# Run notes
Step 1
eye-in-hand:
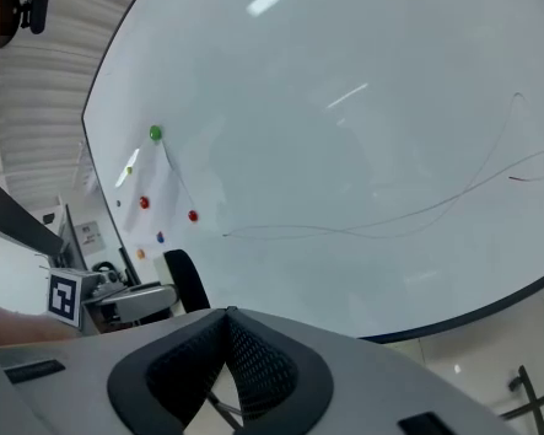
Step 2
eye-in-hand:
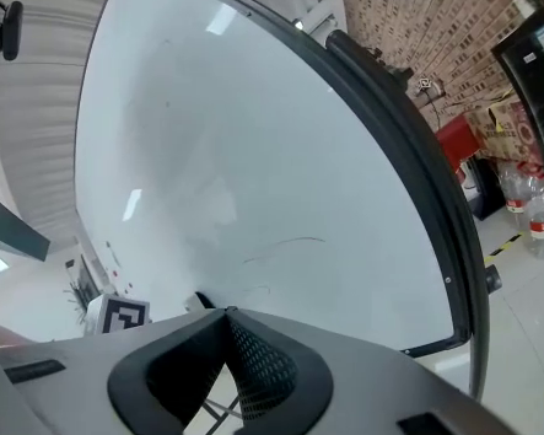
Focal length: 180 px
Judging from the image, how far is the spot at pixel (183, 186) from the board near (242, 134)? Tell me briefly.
My estimate is 13.5 centimetres.
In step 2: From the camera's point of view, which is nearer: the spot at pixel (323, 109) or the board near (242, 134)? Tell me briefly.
Looks like the spot at pixel (323, 109).
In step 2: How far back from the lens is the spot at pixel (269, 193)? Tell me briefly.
Roughly 21.0 centimetres from the viewpoint.
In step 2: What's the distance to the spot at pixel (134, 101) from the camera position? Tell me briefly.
Close to 25.5 centimetres.
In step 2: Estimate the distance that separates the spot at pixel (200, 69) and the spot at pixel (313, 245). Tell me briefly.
I get 25.8 centimetres.
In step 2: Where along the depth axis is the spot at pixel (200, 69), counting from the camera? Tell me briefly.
The spot at pixel (200, 69) sits about 18.6 centimetres away.
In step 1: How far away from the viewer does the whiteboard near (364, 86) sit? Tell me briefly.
The camera is 18.8 centimetres from the whiteboard near (364, 86).
